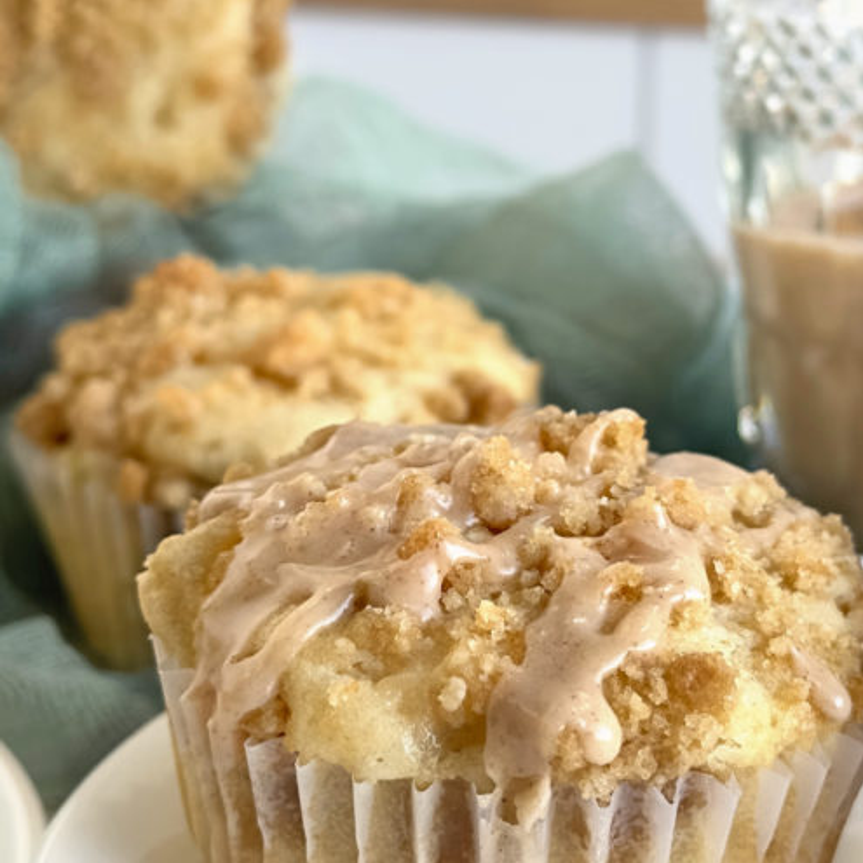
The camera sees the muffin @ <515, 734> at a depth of 9.9in.
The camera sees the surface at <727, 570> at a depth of 10.5in.
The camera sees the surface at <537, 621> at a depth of 10.1in.
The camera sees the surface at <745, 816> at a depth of 10.5in.
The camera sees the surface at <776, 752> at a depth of 10.2in.
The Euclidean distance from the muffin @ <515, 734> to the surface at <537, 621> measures 0.5in.
